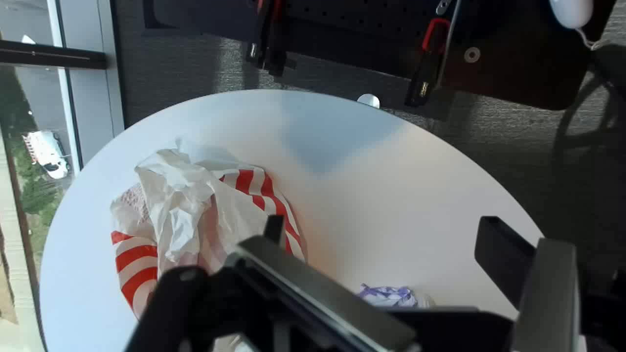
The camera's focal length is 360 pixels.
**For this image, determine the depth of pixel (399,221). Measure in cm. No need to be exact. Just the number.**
55

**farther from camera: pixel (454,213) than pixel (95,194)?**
no

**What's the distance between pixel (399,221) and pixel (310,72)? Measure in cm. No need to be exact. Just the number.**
83

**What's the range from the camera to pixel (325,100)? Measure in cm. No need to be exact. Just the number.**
52

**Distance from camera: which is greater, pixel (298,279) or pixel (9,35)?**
pixel (9,35)

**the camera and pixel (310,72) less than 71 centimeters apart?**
no

